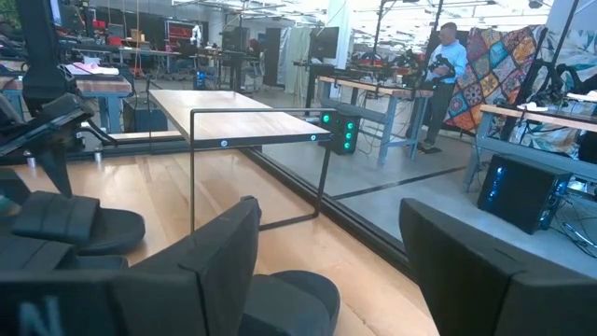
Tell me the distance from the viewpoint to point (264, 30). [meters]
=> That's 3.77 m.
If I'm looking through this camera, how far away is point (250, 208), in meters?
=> It's about 0.10 m away.
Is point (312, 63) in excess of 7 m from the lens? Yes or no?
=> No.
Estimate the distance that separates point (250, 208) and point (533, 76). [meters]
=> I'd say 3.40 m.
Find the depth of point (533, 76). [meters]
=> It's roughly 2.64 m from the lens.
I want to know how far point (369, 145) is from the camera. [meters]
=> Roughly 3.55 m from the viewpoint.
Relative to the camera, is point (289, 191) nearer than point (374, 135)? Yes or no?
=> Yes.
